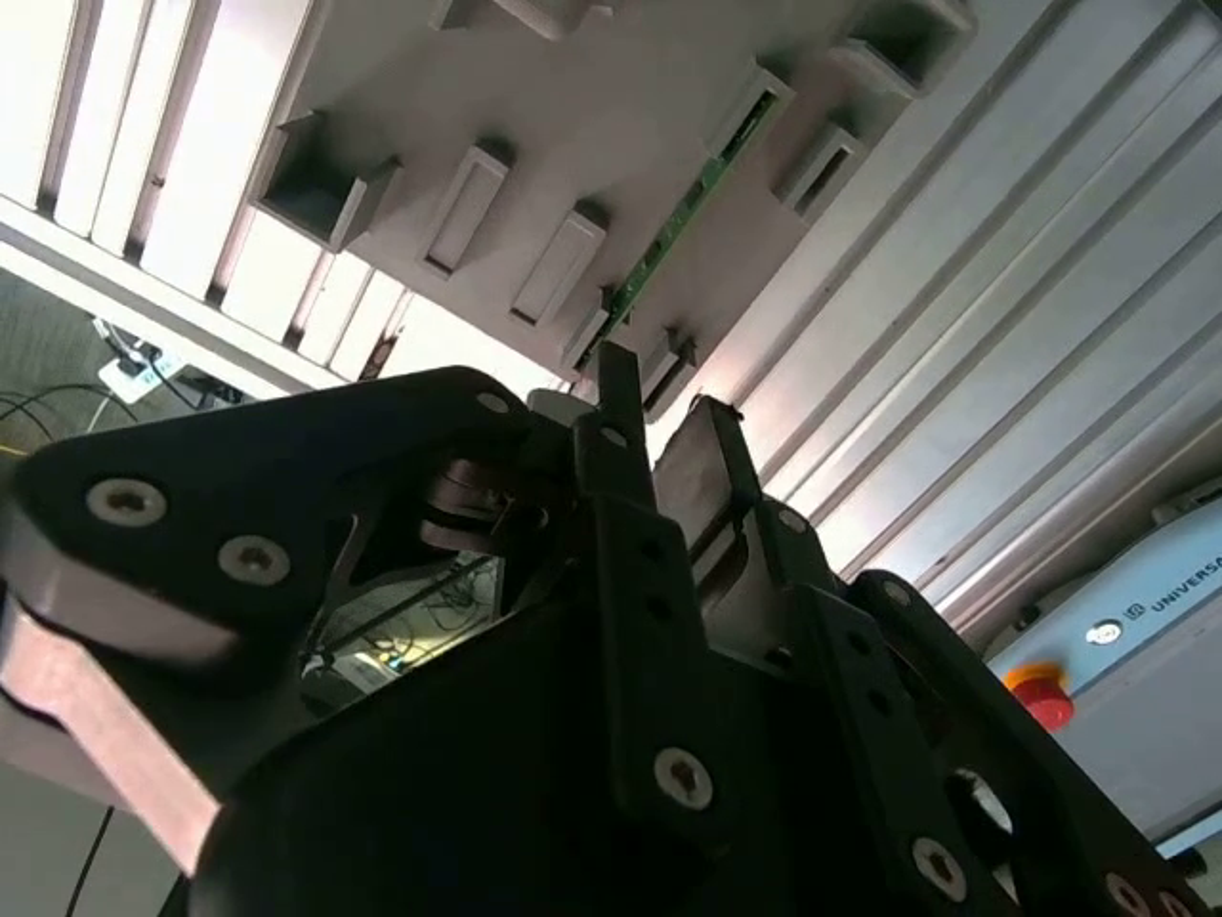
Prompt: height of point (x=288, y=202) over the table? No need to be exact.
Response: 3 cm

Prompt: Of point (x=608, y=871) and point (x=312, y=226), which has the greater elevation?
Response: point (x=608, y=871)

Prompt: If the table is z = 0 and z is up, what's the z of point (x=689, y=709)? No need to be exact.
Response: 28 cm

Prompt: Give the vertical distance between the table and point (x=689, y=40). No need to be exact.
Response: 0 cm

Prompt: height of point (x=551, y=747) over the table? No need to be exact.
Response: 28 cm

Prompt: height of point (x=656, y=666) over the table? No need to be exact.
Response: 28 cm

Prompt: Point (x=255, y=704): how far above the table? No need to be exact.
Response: 28 cm

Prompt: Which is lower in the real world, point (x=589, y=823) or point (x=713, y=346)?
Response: point (x=713, y=346)

